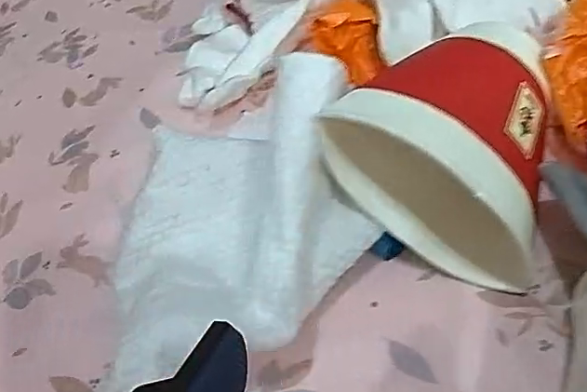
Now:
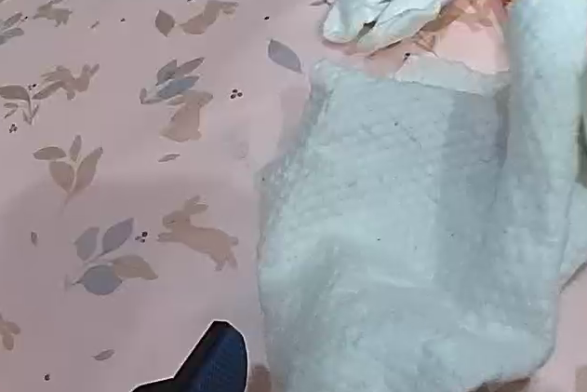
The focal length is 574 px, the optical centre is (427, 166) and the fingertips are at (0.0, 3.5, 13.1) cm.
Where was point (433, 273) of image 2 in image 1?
[232, 279]
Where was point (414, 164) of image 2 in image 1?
[221, 199]
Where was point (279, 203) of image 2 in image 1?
[127, 233]
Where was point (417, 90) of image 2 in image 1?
[223, 143]
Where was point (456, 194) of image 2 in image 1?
[250, 220]
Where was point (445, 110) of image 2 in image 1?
[245, 156]
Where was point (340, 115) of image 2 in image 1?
[166, 166]
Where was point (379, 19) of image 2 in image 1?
[215, 85]
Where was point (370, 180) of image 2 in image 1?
[189, 213]
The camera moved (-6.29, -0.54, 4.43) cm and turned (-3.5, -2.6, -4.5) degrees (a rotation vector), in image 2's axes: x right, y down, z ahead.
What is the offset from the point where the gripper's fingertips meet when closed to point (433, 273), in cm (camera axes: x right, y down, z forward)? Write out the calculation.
Match in image 1: (232, 279)
Lens distortion: too large to triangulate
Depth by eye ≈ 13.7 cm
Right of the camera = (x − centre x) × depth ÷ focal length = (433 − 427) × 13.7 ÷ 574 = 0.1 cm
Down from the camera = (y − centre y) × depth ÷ focal length = (273 − 166) × 13.7 ÷ 574 = 2.6 cm
Offset = (right, down, depth) − fingertips = (0.1, 2.6, 13.7) − (0.0, 3.5, 13.1) = (0.1, -0.9, 0.6) cm
Would closing now pinch that exact spot? maybe
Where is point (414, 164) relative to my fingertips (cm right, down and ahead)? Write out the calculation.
Match in image 1: (221, 199)
Lens distortion: too large to triangulate
Depth by eye ≈ 15.4 cm
Right of the camera = (x − centre x) × depth ÷ focal length = (414 − 427) × 15.4 ÷ 574 = -0.3 cm
Down from the camera = (y − centre y) × depth ÷ focal length = (164 − 166) × 15.4 ÷ 574 = -0.1 cm
Offset = (right, down, depth) − fingertips = (-0.3, -0.1, 15.4) − (0.0, 3.5, 13.1) = (-0.3, -3.6, 2.3) cm
Would closing now pinch that exact spot? no
